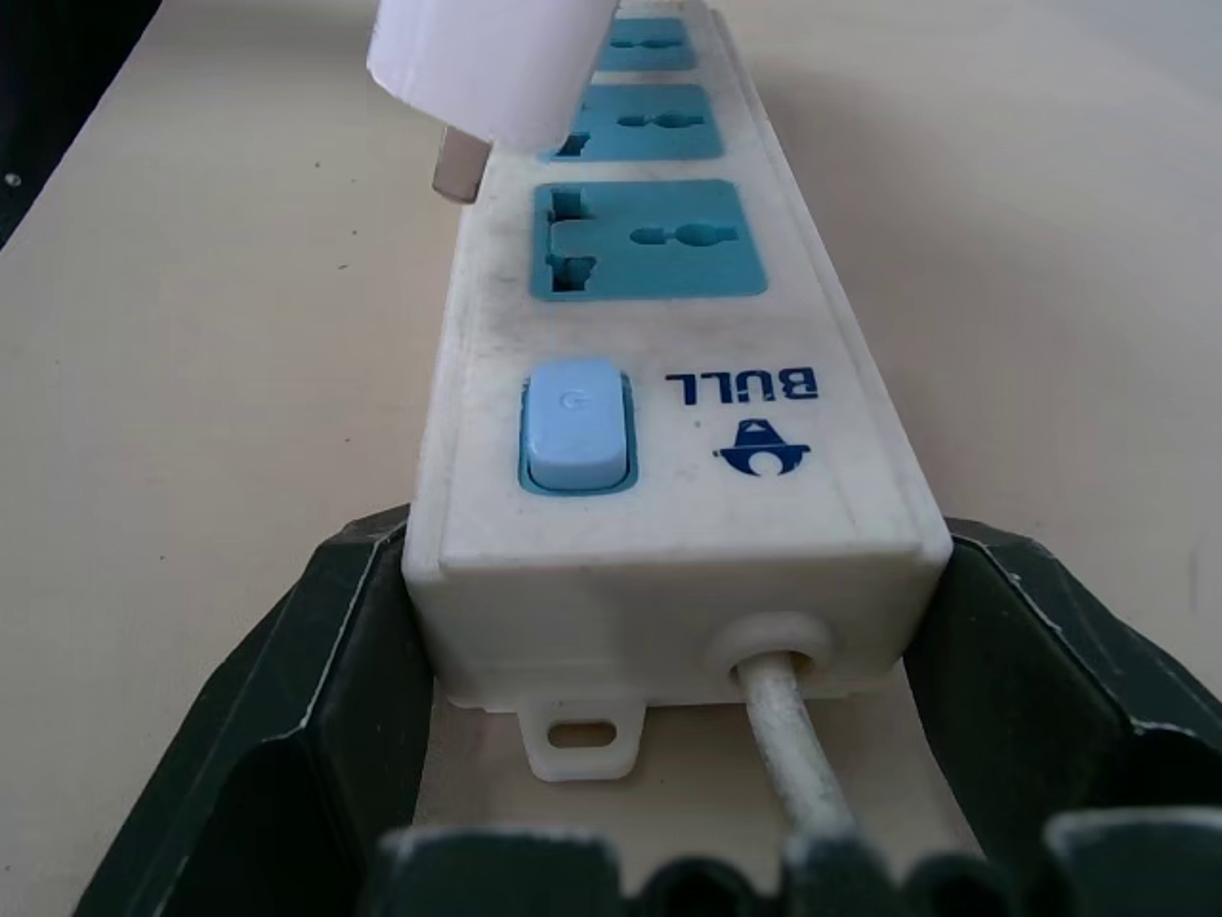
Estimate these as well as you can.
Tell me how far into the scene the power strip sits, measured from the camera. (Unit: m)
0.078
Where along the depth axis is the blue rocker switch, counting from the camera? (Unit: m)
0.080
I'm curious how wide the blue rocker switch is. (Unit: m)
0.011
